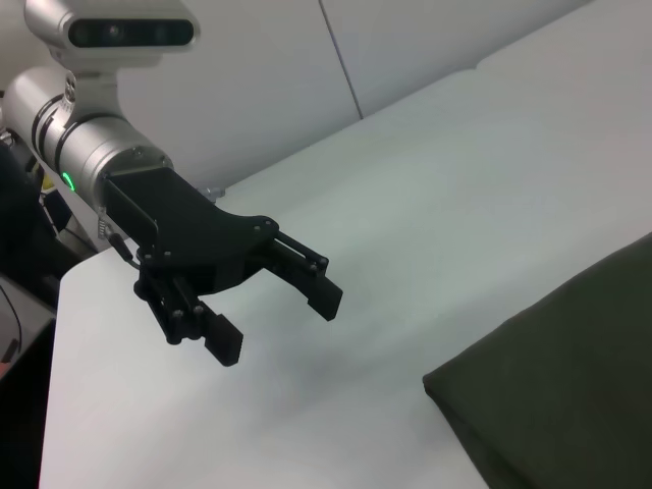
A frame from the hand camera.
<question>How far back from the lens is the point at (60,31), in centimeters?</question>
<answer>about 31.1 cm</answer>
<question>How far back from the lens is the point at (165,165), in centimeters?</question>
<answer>about 37.0 cm</answer>
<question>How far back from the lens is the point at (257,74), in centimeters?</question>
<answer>about 80.4 cm</answer>
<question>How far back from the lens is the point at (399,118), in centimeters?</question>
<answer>about 78.6 cm</answer>
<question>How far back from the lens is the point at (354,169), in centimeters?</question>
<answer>about 70.4 cm</answer>
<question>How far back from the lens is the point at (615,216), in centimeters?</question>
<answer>about 44.6 cm</answer>
